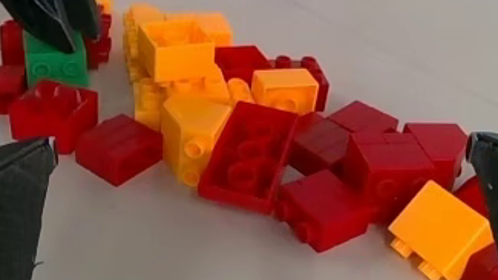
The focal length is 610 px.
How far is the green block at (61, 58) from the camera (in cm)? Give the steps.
True span ~ 3.1 cm
Endpoints: (25, 58), (86, 58)
Apparent span = 86 - 25 = 61 px
Depth = focal length * true span / apparent span = 610 * 3.1 / 61 = 31.0 cm
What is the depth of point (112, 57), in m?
0.384
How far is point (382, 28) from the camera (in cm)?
47.3
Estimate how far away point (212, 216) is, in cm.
26.6
